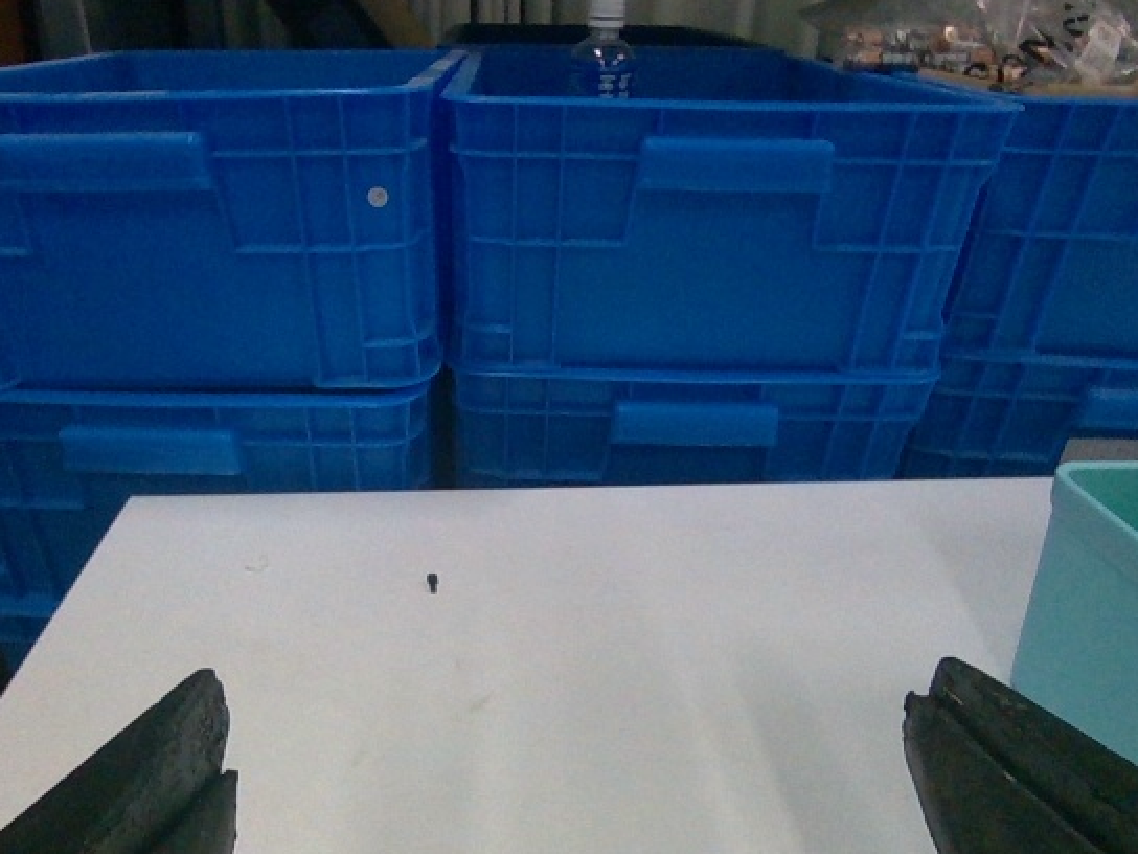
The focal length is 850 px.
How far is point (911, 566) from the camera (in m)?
0.44
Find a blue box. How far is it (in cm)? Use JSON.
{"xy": [530, 428], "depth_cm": 54.4}
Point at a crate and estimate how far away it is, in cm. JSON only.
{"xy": [157, 218], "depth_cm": 43.4}
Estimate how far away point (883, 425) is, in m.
0.54
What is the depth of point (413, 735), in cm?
34.5
